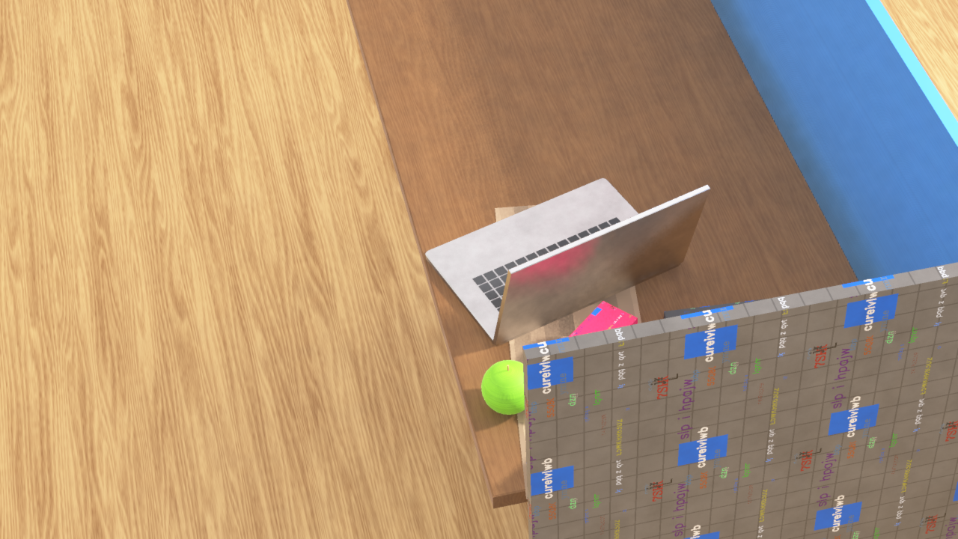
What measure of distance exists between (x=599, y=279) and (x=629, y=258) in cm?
5.4

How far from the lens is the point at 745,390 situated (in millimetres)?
2035

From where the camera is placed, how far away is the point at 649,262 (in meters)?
2.780

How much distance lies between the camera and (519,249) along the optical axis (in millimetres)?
2875

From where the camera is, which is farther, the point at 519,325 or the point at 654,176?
the point at 654,176

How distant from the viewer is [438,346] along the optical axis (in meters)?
3.868

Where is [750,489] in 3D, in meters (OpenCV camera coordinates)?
(0.320, 0.259, 2.165)

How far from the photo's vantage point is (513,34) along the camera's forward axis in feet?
10.768

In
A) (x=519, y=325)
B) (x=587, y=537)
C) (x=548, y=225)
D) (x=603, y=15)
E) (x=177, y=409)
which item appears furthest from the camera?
(x=177, y=409)

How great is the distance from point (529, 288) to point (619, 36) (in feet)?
2.599

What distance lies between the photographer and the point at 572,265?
2.644m

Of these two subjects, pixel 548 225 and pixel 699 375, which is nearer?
pixel 699 375

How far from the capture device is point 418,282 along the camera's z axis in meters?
4.006

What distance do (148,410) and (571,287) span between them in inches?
53.89

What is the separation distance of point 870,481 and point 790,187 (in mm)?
854

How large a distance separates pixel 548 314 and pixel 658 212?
237 millimetres

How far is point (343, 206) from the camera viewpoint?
4.187 m

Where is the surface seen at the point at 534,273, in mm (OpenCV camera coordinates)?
(78, 6, 2600)

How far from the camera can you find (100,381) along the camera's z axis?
3836mm

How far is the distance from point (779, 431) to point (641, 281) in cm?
74.9

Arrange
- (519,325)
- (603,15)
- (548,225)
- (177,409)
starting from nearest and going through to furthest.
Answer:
(519,325)
(548,225)
(603,15)
(177,409)

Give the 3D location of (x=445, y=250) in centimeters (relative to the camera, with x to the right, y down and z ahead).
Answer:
(-5.2, -3.0, 288.0)

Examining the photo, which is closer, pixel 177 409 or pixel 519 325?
pixel 519 325
